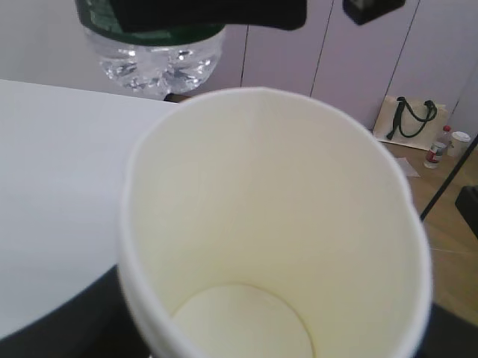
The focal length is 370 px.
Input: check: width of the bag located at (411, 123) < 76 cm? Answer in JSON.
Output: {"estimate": true}
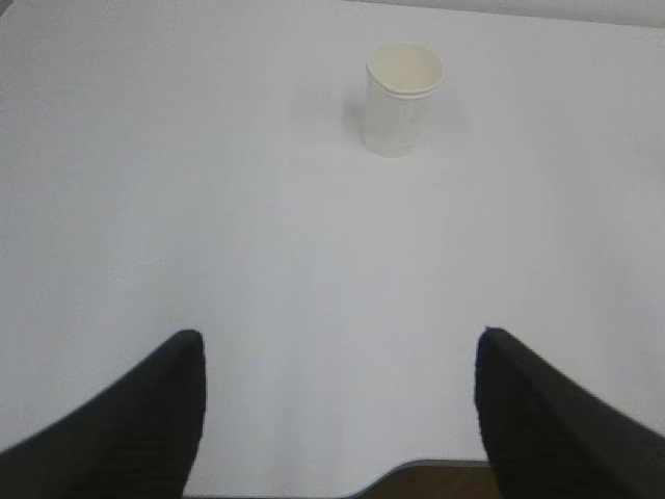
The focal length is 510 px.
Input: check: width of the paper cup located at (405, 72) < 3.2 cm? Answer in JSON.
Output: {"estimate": false}
